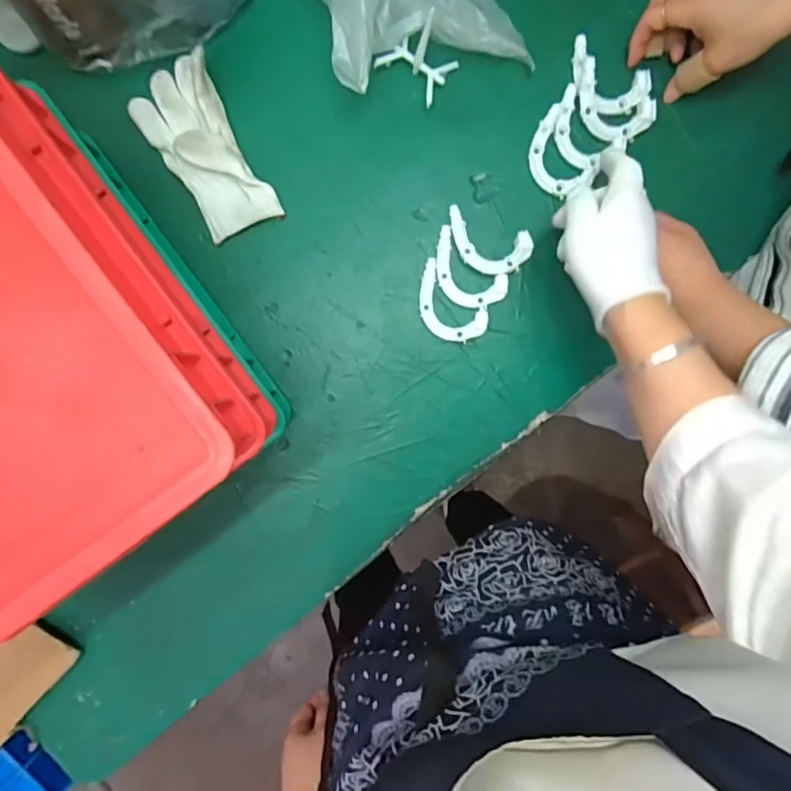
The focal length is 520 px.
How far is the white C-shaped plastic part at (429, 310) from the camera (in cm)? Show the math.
Edge pixels: (423, 271), (485, 331)
Real span ≈ 8.2 cm
Span in pixels = √((485 - 423)² + (331 - 271)²) = 86 px
Depth = focal length × real span / span in pixels = 520 × 8.2 / 86 = 49.6 cm
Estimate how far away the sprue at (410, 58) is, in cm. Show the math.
Edge pixels: (433, 7), (388, 67)
Real span ≈ 6.6 cm
Span in pixels = √((433 - 388)² + (67 - 7)²) = 75 px
Depth = focal length × real span / span in pixels = 520 × 6.6 / 75 = 45.8 cm
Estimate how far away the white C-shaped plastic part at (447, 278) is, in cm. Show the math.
Edge pixels: (438, 241), (504, 298)
Real span ≈ 8.3 cm
Span in pixels = √((504 - 438)² + (298 - 241)²) = 87 px
Depth = focal length × real span / span in pixels = 520 × 8.3 / 87 = 49.6 cm
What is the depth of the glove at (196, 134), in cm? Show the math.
Edge pixels: (160, 69), (241, 231)
Real span ≈ 16.3 cm
Span in pixels = √((241 - 160)² + (231 - 69)²) = 181 px
Depth = focal length × real span / span in pixels = 520 × 16.3 / 181 = 46.8 cm
